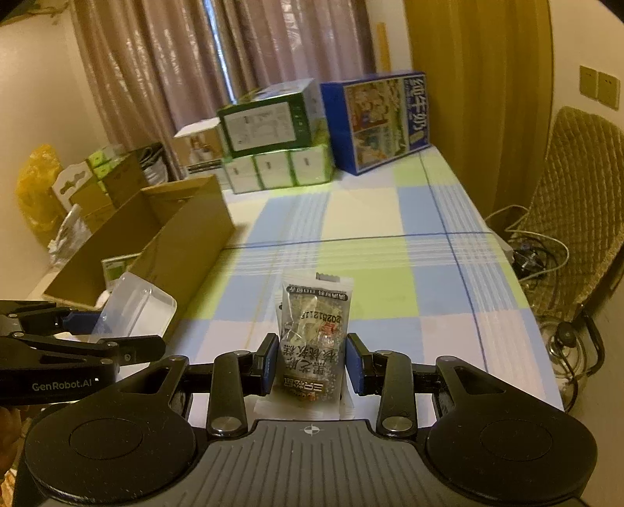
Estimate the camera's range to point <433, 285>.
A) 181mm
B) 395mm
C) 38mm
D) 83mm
B

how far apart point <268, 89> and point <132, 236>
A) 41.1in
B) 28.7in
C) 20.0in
C

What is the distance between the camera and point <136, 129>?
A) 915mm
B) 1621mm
B

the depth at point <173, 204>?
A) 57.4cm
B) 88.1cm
A

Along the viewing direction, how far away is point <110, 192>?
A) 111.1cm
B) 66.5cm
A

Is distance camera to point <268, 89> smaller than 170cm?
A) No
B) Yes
B

